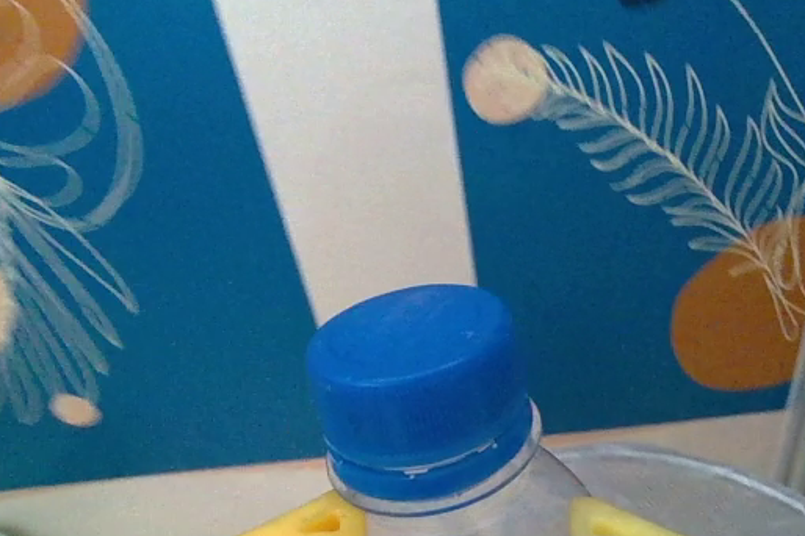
Give me the range from the camera to the blue cap. Measure in centimeters. Don't use digits.
eight centimetres
How far from the camera would you say the blue-capped bottle is, in centimeters? Don't use digits.
eight centimetres
would the blue cap be more than 1 centimetre across
Write 1 for yes and 0 for no.
1
